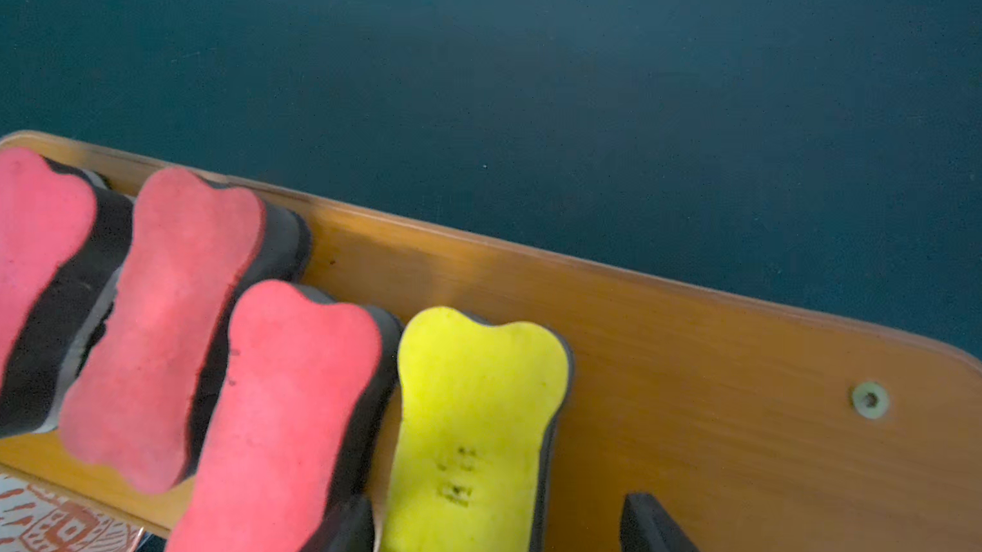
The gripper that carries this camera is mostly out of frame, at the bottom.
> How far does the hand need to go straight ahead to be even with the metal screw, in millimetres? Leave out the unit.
19
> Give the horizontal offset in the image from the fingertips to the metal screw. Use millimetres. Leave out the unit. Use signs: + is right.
87
